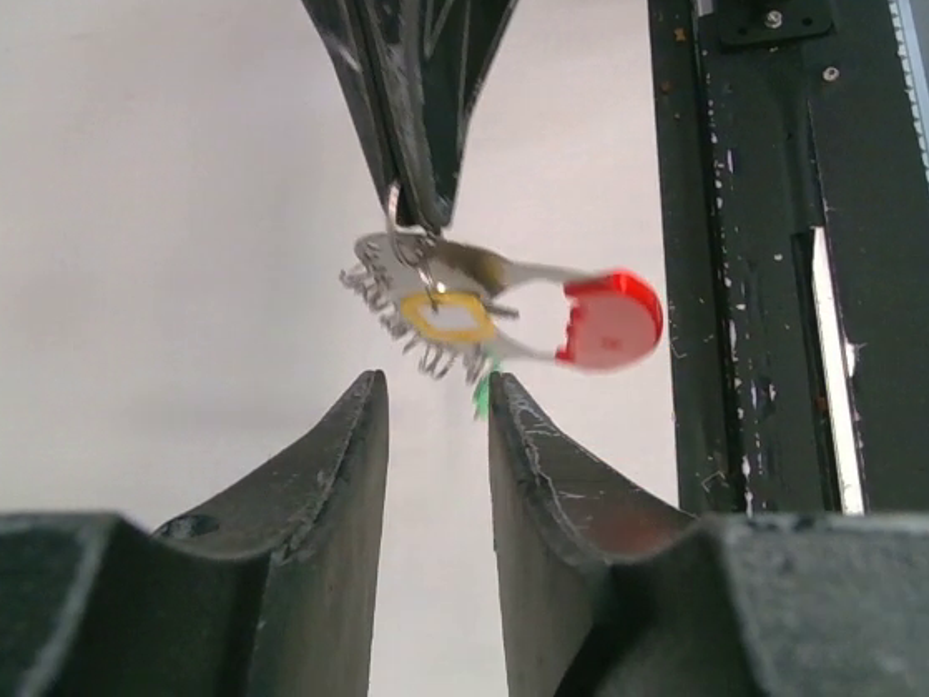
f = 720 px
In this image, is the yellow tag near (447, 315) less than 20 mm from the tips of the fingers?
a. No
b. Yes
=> a
